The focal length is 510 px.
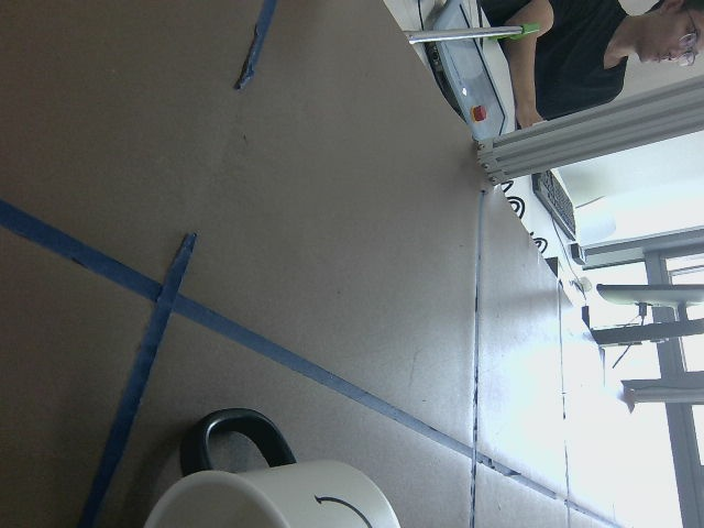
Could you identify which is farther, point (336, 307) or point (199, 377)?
point (336, 307)

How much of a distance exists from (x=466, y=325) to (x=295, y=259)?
0.956ft

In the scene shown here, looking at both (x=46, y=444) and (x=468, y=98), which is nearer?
(x=46, y=444)

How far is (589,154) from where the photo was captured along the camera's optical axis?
0.637m

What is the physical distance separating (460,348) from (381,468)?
0.194m

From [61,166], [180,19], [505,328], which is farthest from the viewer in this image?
[505,328]

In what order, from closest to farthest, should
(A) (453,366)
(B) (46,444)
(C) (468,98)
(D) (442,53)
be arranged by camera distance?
(B) (46,444) → (A) (453,366) → (D) (442,53) → (C) (468,98)

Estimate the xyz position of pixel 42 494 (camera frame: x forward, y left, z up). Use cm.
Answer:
(19.6, 12.0, -8.8)

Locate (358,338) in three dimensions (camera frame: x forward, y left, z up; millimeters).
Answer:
(391, -5, -55)

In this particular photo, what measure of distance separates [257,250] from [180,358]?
86 mm

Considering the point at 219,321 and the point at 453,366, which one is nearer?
the point at 219,321

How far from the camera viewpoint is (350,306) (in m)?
0.390

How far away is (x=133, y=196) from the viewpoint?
25.1cm

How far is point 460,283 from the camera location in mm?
574

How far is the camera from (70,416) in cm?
21.0

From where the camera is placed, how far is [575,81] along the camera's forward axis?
158.8cm

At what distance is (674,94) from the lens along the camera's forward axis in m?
0.566

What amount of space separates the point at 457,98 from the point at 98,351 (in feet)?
2.676

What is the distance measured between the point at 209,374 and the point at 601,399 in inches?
42.88

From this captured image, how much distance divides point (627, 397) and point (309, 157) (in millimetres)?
1420

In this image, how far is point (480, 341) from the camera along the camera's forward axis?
0.597 metres

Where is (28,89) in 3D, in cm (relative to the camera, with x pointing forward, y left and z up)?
(21.7, 13.8, 7.5)

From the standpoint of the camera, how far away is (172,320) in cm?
25.8
